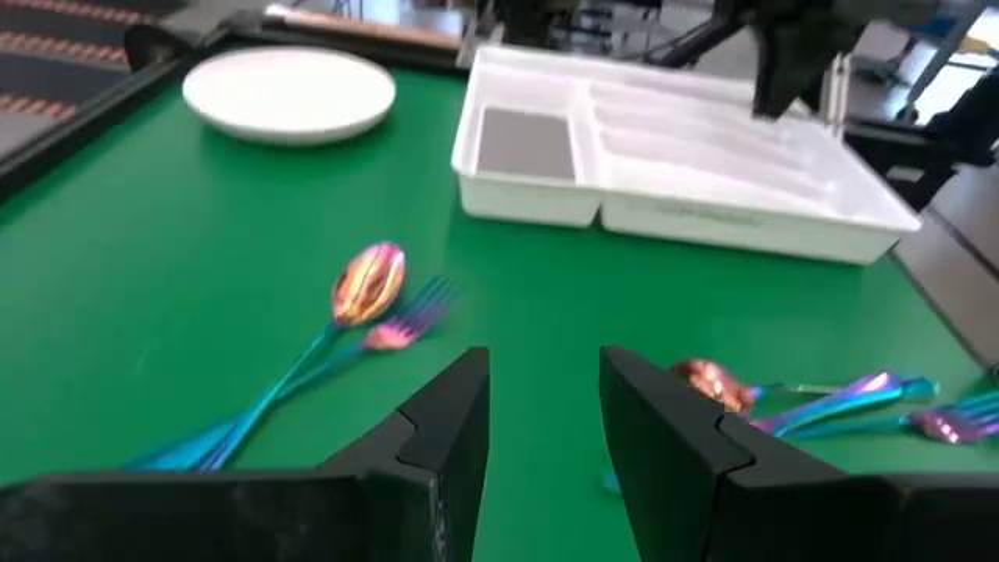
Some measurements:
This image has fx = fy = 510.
Measured along the approach axis, the fingertips are short of the fork at (962, 422) by 183 millimeters.
The vertical component of the fork at (962, 422)'s offset from the gripper axis, in the wrist image, is 140 millimeters down.
The remaining forward travel before the fingers are even with the spoon at (369, 283) is 213 millimeters.
